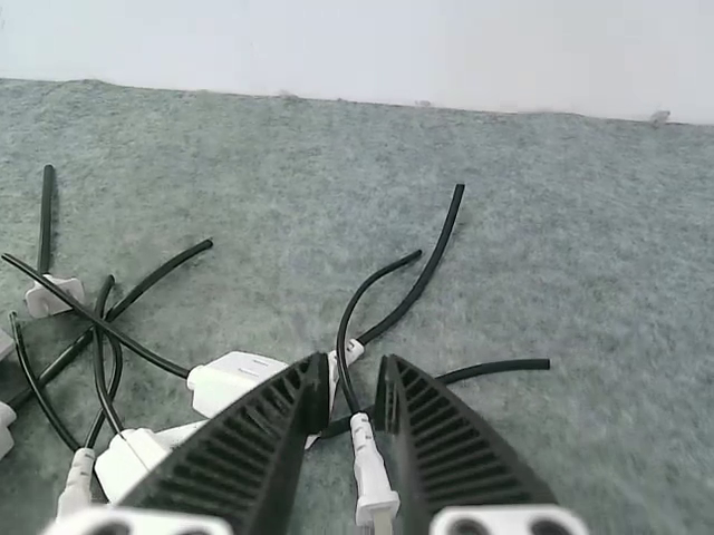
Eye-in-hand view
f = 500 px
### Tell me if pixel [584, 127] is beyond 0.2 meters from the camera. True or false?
true

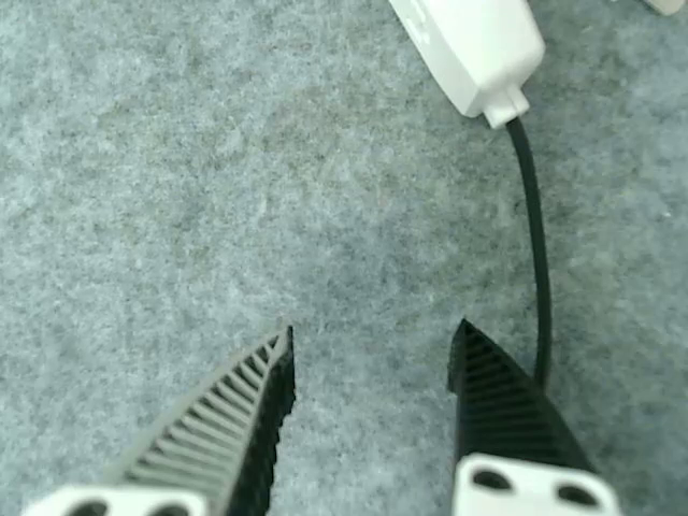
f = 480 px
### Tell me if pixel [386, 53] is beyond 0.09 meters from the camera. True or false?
true

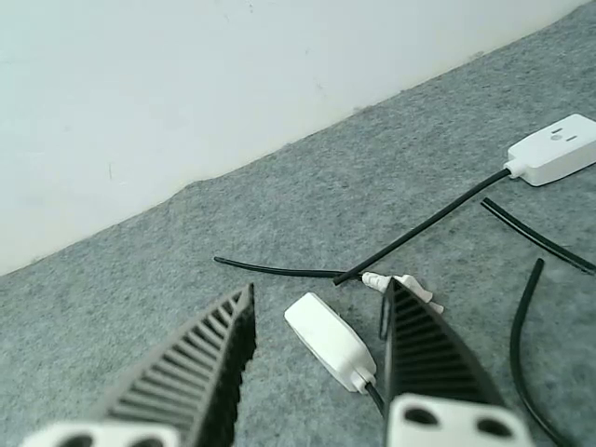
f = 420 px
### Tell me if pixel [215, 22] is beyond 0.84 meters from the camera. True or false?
false

